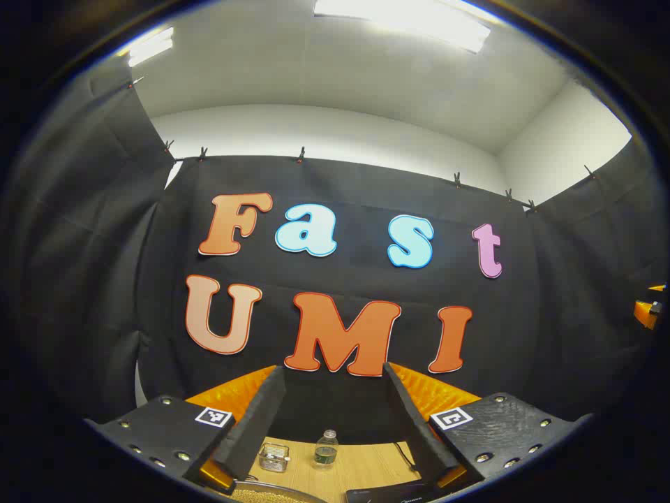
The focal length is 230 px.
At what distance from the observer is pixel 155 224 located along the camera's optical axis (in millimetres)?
658

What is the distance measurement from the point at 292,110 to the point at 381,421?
2.266 meters

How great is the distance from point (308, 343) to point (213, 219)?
58.0 centimetres

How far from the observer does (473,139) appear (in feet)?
5.549

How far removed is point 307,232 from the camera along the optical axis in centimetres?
70.4

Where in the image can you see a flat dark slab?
(386, 494)

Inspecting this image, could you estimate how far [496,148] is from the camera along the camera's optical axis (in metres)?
1.692

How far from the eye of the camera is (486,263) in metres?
0.693

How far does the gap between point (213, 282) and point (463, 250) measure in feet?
2.834

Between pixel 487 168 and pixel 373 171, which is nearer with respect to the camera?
pixel 373 171

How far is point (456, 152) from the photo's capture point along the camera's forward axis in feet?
5.257

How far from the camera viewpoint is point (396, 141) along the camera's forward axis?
60.00 inches

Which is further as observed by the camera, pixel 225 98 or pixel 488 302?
pixel 225 98

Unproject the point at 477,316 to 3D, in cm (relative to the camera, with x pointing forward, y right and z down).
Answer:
(64.8, 51.1, 26.1)

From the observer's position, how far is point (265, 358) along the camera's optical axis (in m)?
0.610

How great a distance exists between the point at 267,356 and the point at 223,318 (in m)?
0.199

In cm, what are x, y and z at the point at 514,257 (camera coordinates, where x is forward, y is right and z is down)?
(70.5, 74.6, 2.4)
